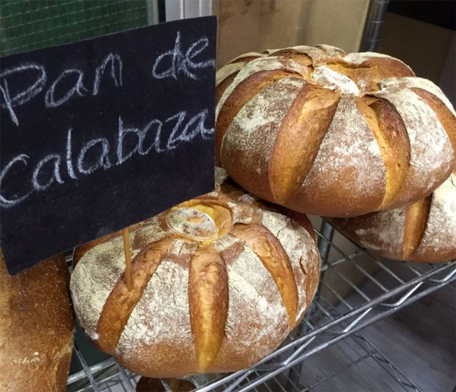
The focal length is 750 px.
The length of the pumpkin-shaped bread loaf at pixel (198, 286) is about two hundred forty-five millimetres.
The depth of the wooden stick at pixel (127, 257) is seven hundred eleven millimetres.
